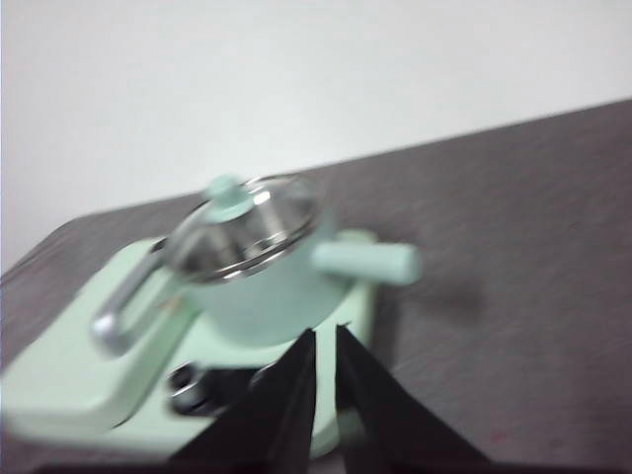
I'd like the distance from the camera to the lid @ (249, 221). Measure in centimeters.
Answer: 39.6 centimeters
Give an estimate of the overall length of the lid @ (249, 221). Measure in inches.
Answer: 5.6 inches
